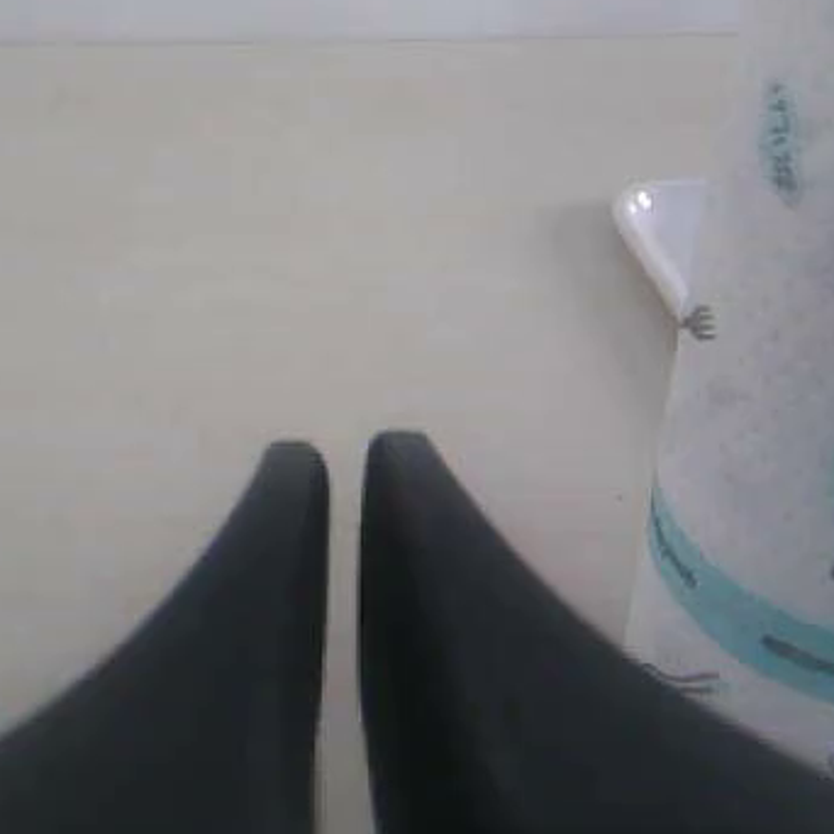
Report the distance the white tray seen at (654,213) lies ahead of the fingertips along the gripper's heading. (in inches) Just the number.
15.0
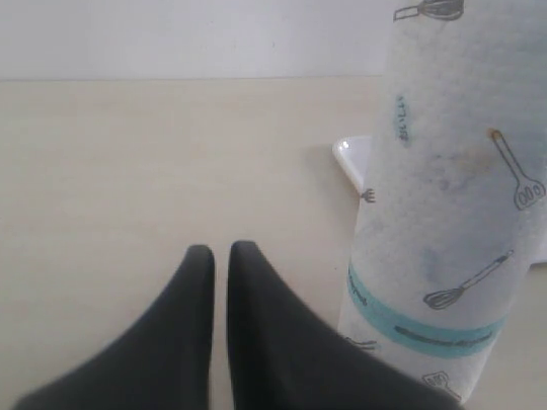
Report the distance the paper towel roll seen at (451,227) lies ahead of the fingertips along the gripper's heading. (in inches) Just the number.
3.3
